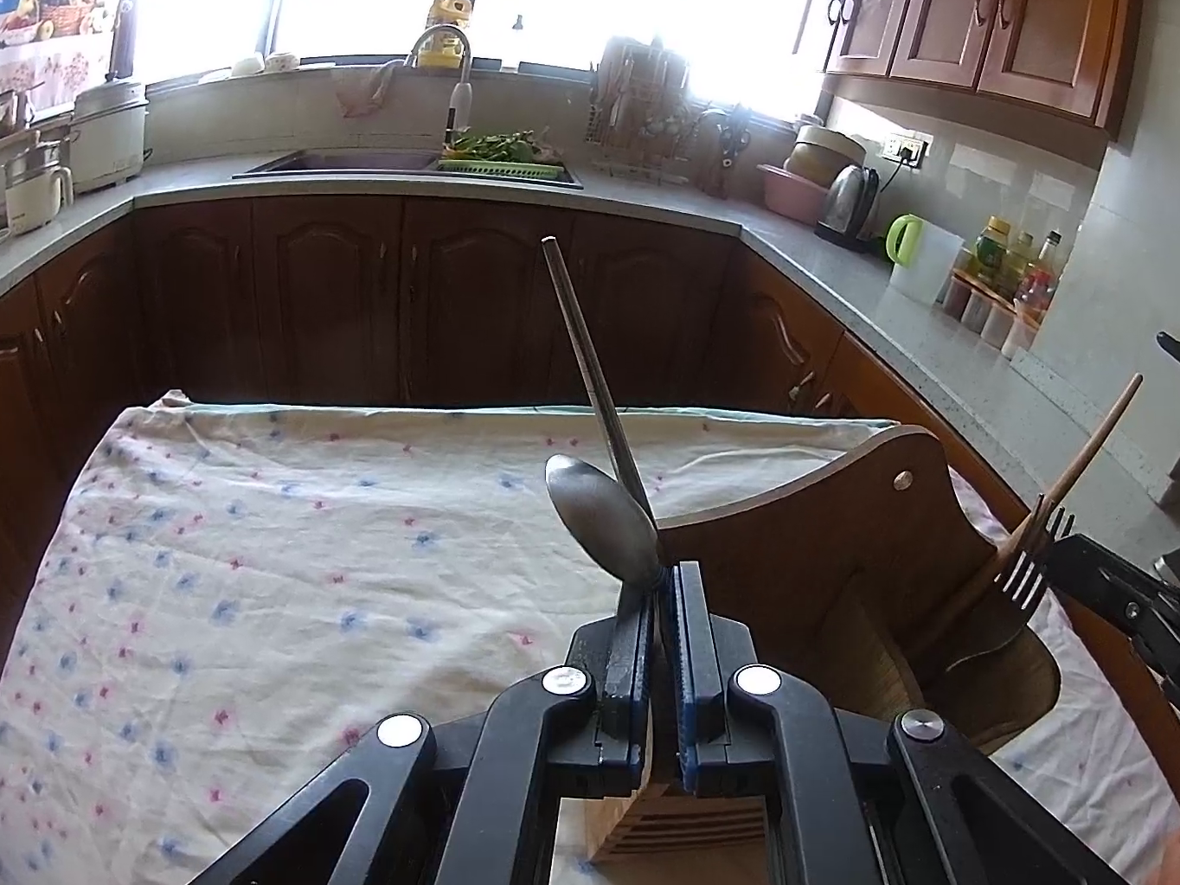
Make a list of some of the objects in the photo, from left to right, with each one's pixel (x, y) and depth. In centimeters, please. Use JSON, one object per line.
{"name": "kitchen faucet", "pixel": [458, 118], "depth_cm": 114.3}
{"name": "green dish basket", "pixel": [536, 172], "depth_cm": 105.7}
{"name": "wooden utensil holder", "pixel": [833, 572], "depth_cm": 15.6}
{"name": "electric kettle", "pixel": [849, 202], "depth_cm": 118.5}
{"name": "chopstick", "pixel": [970, 593], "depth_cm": 17.1}
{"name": "seasoning bottle", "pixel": [990, 247], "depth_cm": 96.4}
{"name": "seasoning bottle", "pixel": [1019, 257], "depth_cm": 91.5}
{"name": "seasoning bottle", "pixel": [1035, 291], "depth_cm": 83.2}

